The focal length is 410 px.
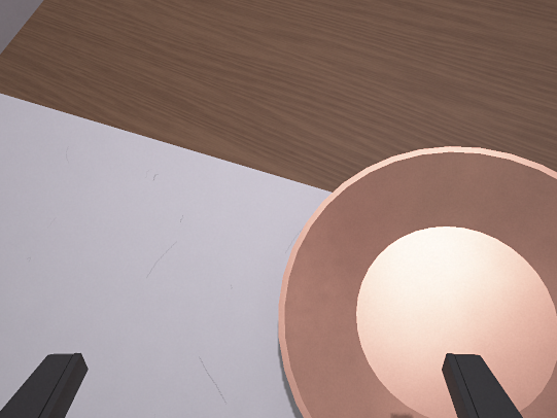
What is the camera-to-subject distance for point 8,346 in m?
0.242

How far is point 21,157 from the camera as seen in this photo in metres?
0.287

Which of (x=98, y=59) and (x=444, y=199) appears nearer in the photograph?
(x=444, y=199)

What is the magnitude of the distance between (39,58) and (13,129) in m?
0.063

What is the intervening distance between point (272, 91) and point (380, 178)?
0.333 ft

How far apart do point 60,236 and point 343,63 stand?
0.680 ft

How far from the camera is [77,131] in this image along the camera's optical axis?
28.4 cm

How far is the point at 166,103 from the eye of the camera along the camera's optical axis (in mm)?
280

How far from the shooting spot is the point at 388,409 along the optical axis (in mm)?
184

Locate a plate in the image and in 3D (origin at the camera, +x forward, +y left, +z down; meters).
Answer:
[454, 288], at (0.197, -0.085, 0.039)

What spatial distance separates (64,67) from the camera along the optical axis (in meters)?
0.311

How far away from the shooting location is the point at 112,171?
0.876 ft

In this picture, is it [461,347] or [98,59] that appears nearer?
[461,347]

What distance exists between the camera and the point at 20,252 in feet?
0.858

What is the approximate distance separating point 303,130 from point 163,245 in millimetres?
108

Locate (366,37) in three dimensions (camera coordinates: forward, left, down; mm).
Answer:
(263, -57, -111)

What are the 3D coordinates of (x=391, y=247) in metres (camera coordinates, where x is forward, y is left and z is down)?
(0.210, -0.058, 0.020)
